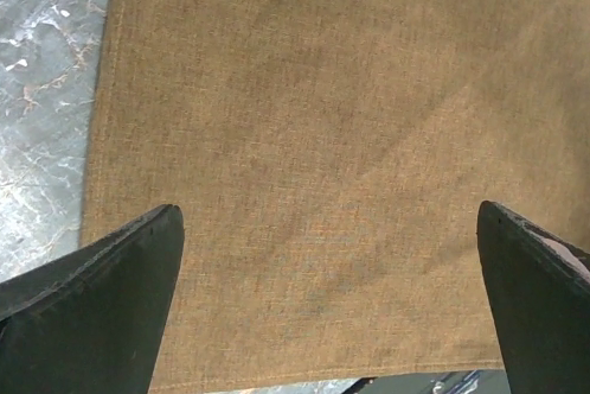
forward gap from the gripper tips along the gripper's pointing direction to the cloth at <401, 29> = 0.19 metres
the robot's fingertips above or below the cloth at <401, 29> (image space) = below
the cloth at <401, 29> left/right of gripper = right
